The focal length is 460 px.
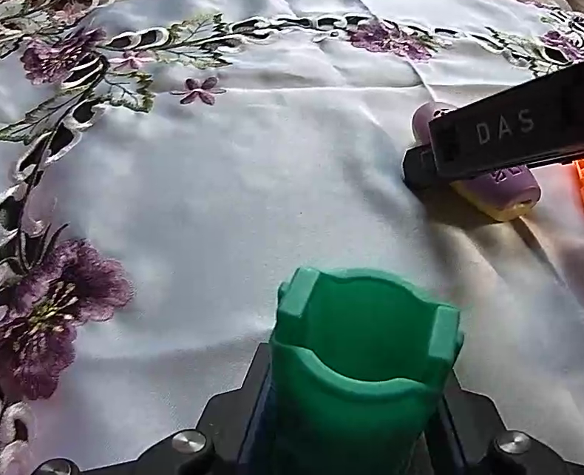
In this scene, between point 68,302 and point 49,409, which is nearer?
point 49,409

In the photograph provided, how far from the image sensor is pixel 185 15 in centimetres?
30.8

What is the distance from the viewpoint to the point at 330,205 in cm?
18.4

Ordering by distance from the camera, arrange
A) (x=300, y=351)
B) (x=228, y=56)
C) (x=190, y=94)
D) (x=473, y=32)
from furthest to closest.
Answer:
1. (x=473, y=32)
2. (x=228, y=56)
3. (x=190, y=94)
4. (x=300, y=351)

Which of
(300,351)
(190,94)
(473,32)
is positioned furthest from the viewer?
(473,32)

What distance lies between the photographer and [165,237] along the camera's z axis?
0.537 ft

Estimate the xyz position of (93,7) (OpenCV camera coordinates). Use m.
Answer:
(-0.174, -0.191, 0.325)

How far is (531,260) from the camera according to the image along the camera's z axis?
173mm

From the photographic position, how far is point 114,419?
11.6 centimetres

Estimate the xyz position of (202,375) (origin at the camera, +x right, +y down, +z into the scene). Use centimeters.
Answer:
(-2.7, 4.0, 12.9)

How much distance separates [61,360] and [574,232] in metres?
0.219

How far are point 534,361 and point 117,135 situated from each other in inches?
7.92

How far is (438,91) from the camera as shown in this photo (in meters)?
0.262

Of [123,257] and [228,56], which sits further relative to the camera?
[228,56]

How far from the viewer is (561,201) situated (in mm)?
203

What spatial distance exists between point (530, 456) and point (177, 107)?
0.700 ft

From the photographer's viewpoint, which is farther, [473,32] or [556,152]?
[473,32]

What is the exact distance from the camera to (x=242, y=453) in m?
0.075

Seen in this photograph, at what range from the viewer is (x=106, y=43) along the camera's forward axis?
0.895 feet

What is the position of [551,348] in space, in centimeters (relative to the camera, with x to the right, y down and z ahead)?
(9.3, 4.1, 14.2)

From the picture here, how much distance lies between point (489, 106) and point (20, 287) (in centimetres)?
16.7

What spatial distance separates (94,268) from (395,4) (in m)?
0.346

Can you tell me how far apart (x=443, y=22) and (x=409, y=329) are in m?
0.346
